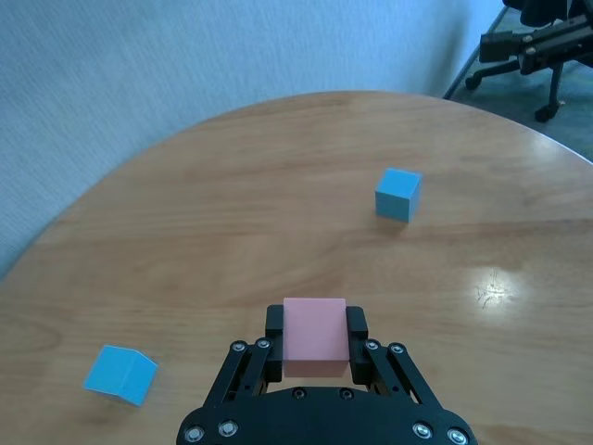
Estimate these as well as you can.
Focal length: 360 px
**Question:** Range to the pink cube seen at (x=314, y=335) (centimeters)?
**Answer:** 16.1 centimeters

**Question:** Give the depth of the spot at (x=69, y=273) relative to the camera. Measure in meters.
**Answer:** 0.361 meters

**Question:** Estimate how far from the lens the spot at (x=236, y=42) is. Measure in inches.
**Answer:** 22.1 inches

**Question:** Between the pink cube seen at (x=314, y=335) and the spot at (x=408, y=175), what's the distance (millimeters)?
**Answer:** 193 millimeters

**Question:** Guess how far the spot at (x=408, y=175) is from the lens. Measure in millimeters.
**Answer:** 308 millimeters

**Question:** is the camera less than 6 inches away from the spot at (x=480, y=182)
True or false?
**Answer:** False

